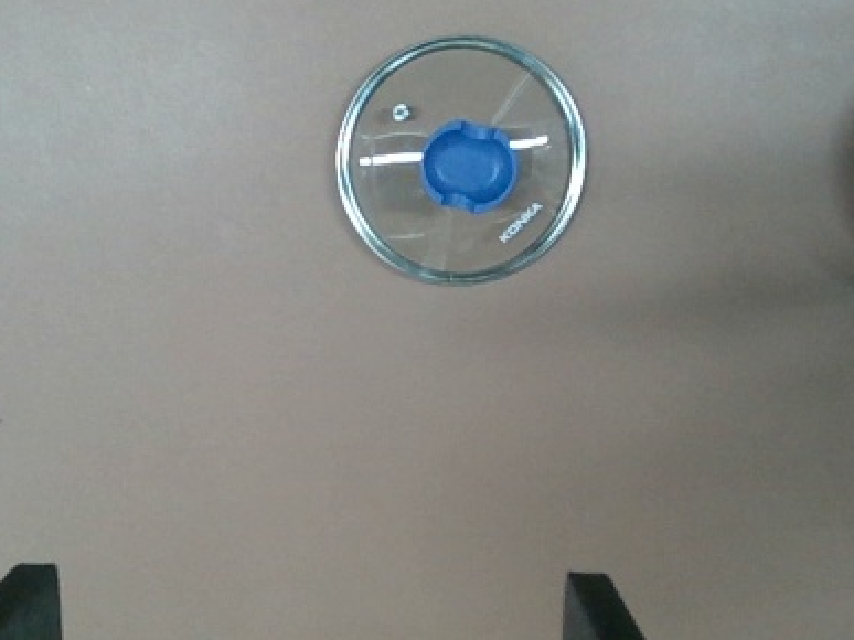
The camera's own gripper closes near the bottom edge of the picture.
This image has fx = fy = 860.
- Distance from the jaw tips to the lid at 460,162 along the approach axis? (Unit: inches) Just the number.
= 15.9
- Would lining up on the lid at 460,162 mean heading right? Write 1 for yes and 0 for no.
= 1
